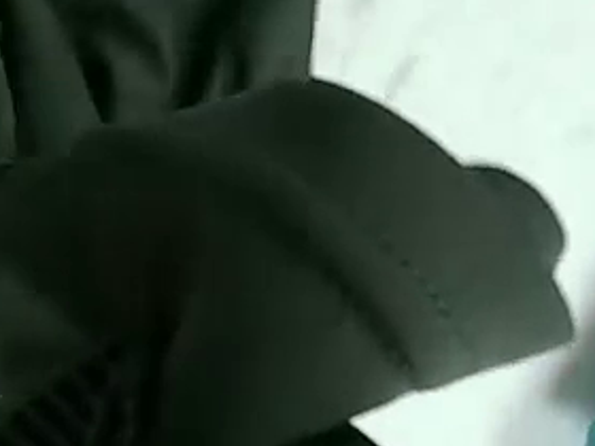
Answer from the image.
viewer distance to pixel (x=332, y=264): 11.0 cm
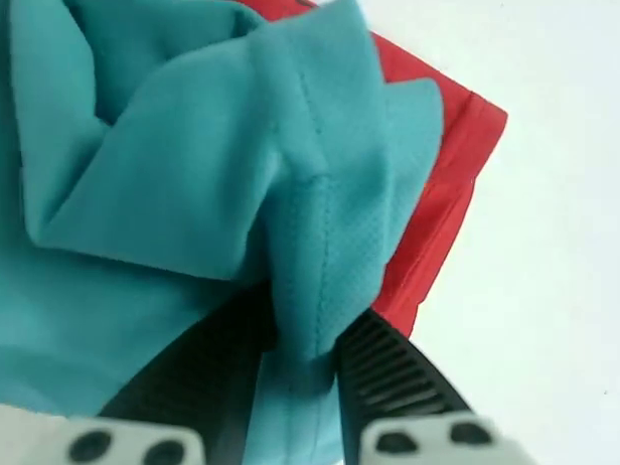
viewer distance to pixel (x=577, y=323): 24.7 cm
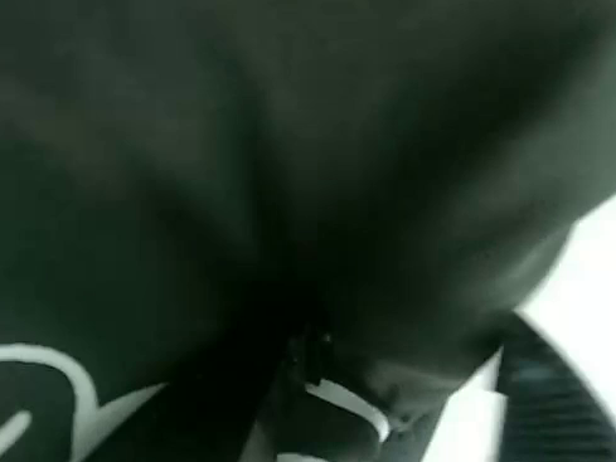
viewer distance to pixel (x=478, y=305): 11.5 cm
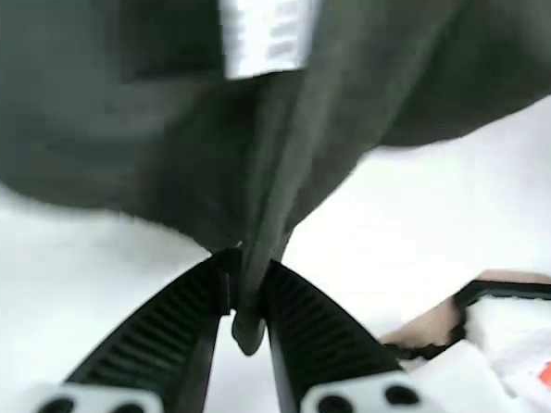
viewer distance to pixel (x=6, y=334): 16.0 cm
